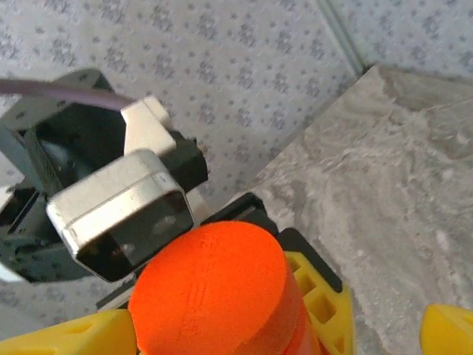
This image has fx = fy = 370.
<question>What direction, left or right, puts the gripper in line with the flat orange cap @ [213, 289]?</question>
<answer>left</answer>
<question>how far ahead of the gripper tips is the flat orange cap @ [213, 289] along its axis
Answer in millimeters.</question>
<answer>10</answer>
